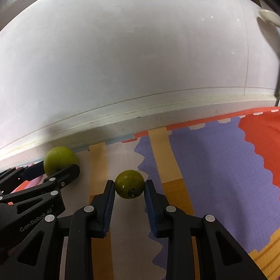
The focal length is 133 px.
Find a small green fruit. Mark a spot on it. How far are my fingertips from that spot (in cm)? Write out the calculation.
Where the fingertips would meet: at (130, 185), depth ≈ 12.9 cm
Small green fruit: at (129, 183), depth ≈ 11.1 cm
Forward = object depth − fingertip depth = 11.1 − 12.9 = -1.8 cm
Right of the fingertips ≈ -0.1 cm
Down from the fingertips ≈ -0.6 cm
Straight-line distance = √(forward² + right² + down²) = √((-1.8)² + (-0.1)² + (-0.6)²) = 1.9 cm
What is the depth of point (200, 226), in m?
0.063
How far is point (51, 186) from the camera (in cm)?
10.5
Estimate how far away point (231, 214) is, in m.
0.094
